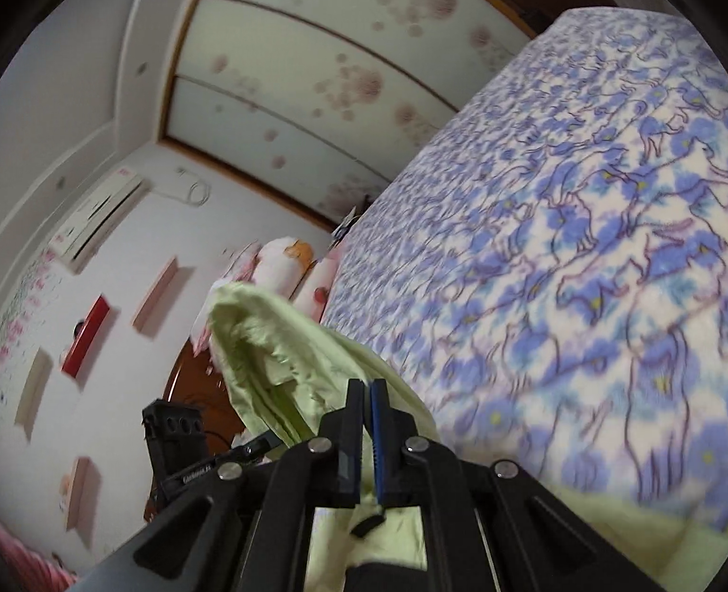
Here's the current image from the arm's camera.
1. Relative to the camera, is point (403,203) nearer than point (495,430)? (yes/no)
no
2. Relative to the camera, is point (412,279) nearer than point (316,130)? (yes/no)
yes
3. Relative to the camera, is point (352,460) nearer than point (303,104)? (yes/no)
yes
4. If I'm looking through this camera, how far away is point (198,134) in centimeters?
182.8
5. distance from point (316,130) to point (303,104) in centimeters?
20.7
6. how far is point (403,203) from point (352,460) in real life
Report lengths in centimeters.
96.3
